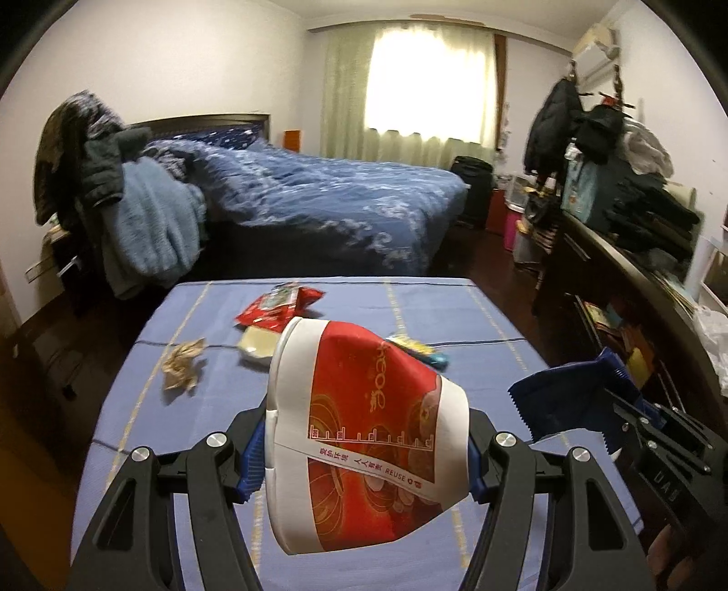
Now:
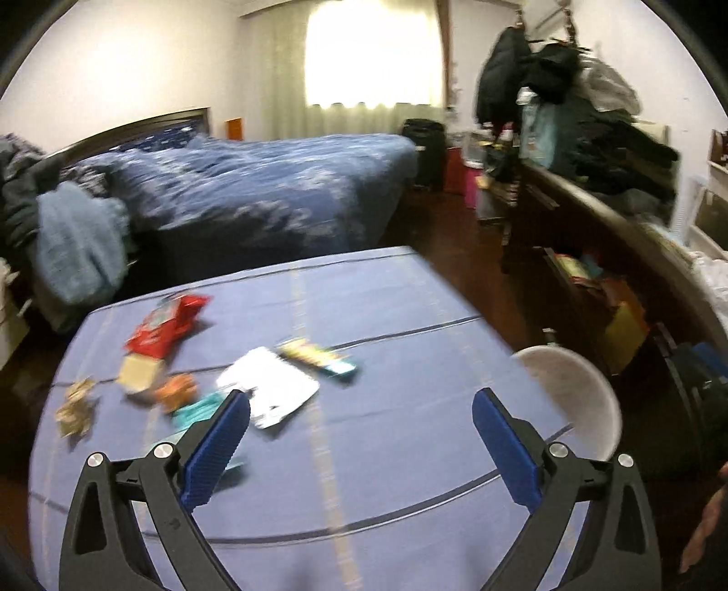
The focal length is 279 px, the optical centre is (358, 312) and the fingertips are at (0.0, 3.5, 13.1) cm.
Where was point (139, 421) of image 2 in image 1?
[259, 382]
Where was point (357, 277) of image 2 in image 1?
[437, 297]
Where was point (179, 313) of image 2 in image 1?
[298, 300]
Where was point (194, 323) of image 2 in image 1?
[304, 311]
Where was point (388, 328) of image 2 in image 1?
[465, 337]
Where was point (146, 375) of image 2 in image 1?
[273, 345]
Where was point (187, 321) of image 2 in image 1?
[301, 308]
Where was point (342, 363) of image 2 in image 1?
[437, 356]
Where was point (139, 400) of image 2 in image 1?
[259, 364]
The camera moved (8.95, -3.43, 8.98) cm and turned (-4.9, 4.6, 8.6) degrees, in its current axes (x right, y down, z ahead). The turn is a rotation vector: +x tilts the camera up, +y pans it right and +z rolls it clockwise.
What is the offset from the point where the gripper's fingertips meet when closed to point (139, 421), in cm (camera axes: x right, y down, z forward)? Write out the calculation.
Same point in image 1: (259, 382)
Lens distortion: too large to triangulate
Depth ≈ 18.8 cm
Right of the camera ≈ -20.9 cm
Down from the camera ≈ 10.4 cm
Offset = (right, down, depth) - fingertips = (-20.9, 10.4, 18.8) - (0.0, 3.5, 13.1) = (-20.9, 6.9, 5.7) cm
Between the fingers? no
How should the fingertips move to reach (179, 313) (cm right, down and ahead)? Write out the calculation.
Same point in image 1: (298, 300)
Lens distortion: too large to triangulate
Depth ≈ 27.0 cm
Right of the camera ≈ -20.3 cm
Down from the camera ≈ 0.2 cm
Offset = (right, down, depth) - fingertips = (-20.3, 0.2, 27.0) - (0.0, 3.5, 13.1) = (-20.3, -3.3, 13.9) cm
Between the fingers? no
